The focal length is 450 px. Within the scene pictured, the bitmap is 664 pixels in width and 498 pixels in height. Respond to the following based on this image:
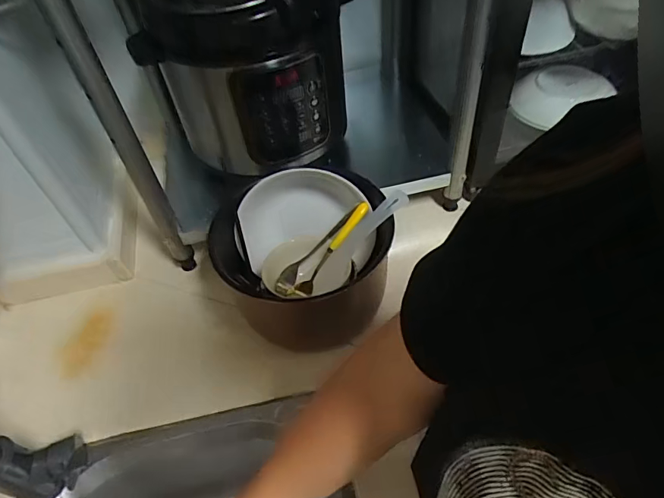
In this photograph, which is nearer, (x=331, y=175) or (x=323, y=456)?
(x=323, y=456)

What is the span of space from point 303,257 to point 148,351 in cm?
30.2

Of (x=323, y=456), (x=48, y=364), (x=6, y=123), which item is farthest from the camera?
(x=48, y=364)

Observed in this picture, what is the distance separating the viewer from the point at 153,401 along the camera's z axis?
706 mm

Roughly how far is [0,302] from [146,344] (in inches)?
10.28

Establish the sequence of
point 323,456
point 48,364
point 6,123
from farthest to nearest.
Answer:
point 48,364
point 6,123
point 323,456

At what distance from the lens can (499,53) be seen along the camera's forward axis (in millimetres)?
589

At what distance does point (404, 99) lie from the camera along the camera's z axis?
1011mm

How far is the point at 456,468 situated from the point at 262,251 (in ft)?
1.57

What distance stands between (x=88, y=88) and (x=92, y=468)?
0.46 metres

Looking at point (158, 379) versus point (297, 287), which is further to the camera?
point (158, 379)

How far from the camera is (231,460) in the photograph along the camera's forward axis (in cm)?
63.6

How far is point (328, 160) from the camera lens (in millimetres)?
772

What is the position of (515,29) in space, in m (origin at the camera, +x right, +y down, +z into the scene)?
(0.232, -0.277, 0.574)

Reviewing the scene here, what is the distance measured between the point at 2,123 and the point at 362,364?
526mm

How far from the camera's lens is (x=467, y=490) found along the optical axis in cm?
24.6

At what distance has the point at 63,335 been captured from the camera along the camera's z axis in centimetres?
69.6

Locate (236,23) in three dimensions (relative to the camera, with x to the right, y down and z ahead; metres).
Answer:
(-0.123, -0.288, 0.581)

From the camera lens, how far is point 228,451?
2.030 ft

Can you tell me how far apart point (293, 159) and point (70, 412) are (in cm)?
50.2

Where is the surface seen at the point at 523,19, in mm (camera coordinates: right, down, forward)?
(240, -288, 569)

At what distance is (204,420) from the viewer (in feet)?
1.95

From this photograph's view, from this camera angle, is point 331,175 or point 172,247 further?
point 172,247
